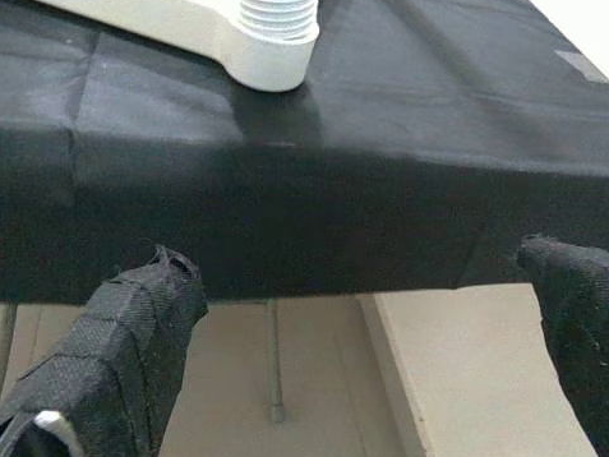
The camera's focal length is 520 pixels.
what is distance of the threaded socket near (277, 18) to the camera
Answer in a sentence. The threaded socket near (277, 18) sits 236mm from the camera.
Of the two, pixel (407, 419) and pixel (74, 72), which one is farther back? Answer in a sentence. When pixel (407, 419) and pixel (74, 72) are compared by camera distance, the farther is pixel (407, 419).
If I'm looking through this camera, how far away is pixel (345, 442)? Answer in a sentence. From the viewpoint of this photo, pixel (345, 442) is 866mm away.
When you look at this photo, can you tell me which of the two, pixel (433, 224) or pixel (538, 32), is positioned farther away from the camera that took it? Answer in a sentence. Between pixel (433, 224) and pixel (538, 32), the more distant from the lens is pixel (538, 32).
